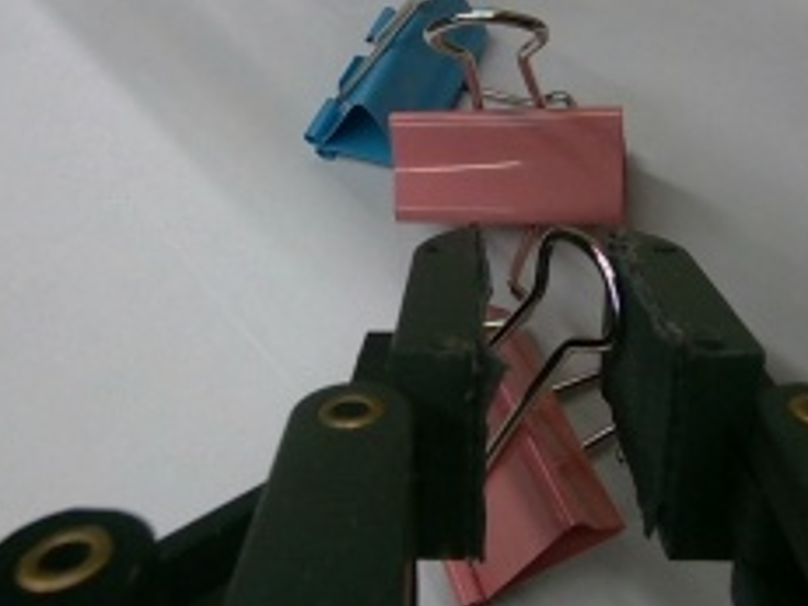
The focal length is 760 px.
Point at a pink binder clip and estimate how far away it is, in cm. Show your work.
Pixel: (515, 166)
Edges: (393, 117), (620, 117)
Size in pixels = 620 - 393 = 227 px
Real size ~ 3.9 cm
Depth = focal length * real size / size in pixels = 760 * 3.9 / 227 = 13.1 cm
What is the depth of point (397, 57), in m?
0.155
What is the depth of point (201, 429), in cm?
14.1
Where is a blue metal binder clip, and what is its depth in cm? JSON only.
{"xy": [404, 78], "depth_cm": 15.7}
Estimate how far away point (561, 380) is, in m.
0.115
